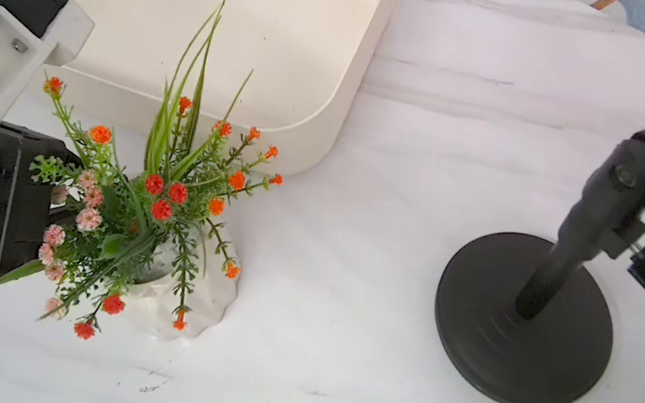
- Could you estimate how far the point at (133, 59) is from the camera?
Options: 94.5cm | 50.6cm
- 50.6cm
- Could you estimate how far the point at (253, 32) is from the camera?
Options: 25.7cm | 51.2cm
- 51.2cm
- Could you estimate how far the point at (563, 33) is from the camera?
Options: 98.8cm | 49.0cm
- 49.0cm
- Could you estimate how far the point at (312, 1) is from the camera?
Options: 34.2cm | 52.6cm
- 52.6cm
